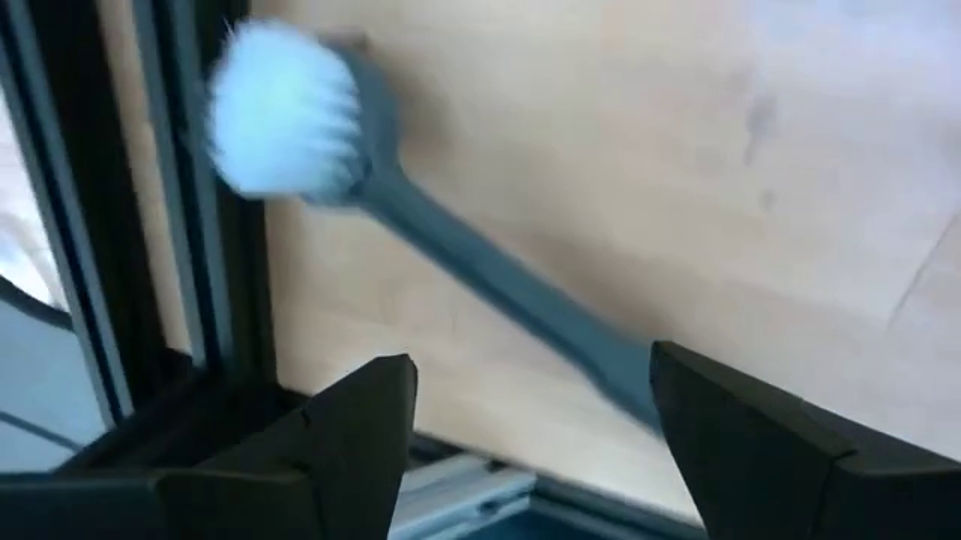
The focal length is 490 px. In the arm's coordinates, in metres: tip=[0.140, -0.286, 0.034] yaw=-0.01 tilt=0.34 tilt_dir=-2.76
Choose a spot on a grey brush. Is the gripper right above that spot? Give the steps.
Grey brush: pixel (449, 257)
Where the gripper would land: (549, 311)
Gap right in the picture ≈ -0.026 m
Gap up in the picture ≈ 0.014 m
Picture right, in the arm's axes = (cos(yaw), sin(yaw)) = (cos(-0.01), sin(-0.01)) = (1.000, -0.010)
Picture up, in the arm's axes = (-sin(yaw), cos(yaw)) = (0.010, 1.000)
Move = gap right × picture right + gap up × picture up = -0.026 × (1.000, -0.010) + 0.014 × (0.010, 1.000) = (-0.026, 0.014) m
Target = tip + move = (0.140, -0.286) + (-0.026, 0.014) = (0.114, -0.272) m
Length of the move = √((-0.026)² + 0.014²) = 0.030 m
Lined up (within 0.02 m)? 0.030 ≥ 0.02, so no
